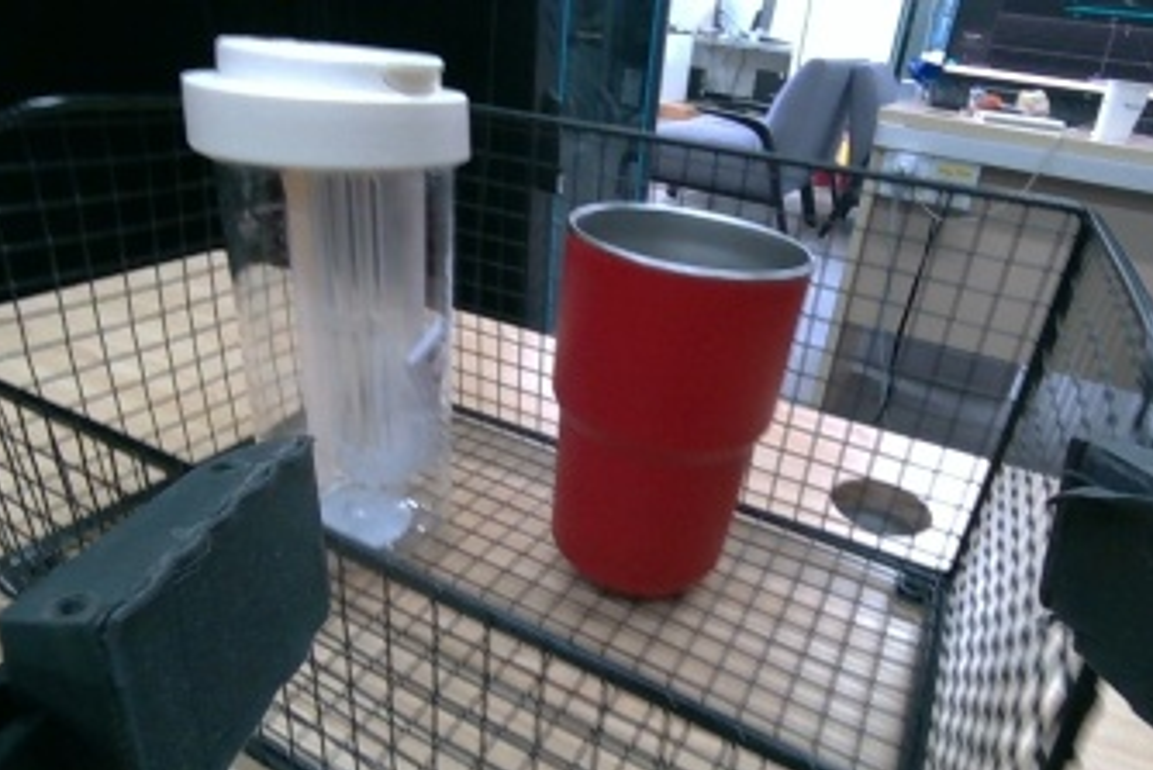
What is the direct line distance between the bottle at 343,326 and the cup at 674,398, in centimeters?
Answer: 10.8 centimeters
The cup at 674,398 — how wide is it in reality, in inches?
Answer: 3.0 inches
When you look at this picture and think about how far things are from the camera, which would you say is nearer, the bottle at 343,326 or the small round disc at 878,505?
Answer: the bottle
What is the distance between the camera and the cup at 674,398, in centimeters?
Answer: 24.1 centimeters
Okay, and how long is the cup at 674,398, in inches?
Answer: 5.9 inches
